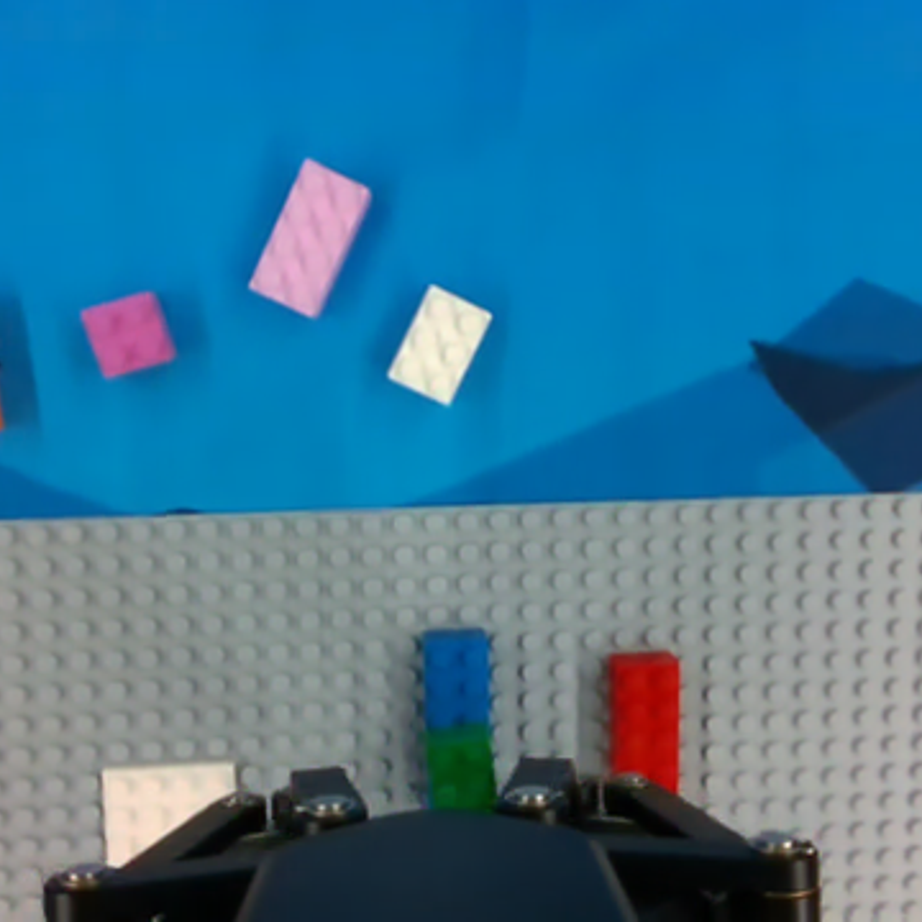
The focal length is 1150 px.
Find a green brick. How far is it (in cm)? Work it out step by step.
Position in the image: (459, 746)
Edge pixels: (429, 771), (493, 767)
Size in pixels = √((493 − 429)² + (771 − 767)²) = 64 px
True size ≈ 1.6 cm
Depth = focal length × true size ÷ size in pixels = 1150 × 1.6 ÷ 64 = 28.8 cm
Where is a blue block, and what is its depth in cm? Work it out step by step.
Position in the image: (452, 649)
Edge pixels: (455, 631), (455, 726)
Size in pixels = 726 − 631 = 95 px
True size ≈ 2.4 cm
Depth = focal length × true size ÷ size in pixels = 1150 × 2.4 ÷ 95 = 29.1 cm
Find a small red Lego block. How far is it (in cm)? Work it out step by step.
Position in the image: (646, 677)
Edge pixels: (610, 722), (679, 722)
Size in pixels = 679 − 610 = 69 px
True size ≈ 1.7 cm
Depth = focal length × true size ÷ size in pixels = 1150 × 1.7 ÷ 69 = 28.3 cm
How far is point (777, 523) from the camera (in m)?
0.295
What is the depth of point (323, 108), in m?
0.272
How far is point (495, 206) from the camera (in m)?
0.278
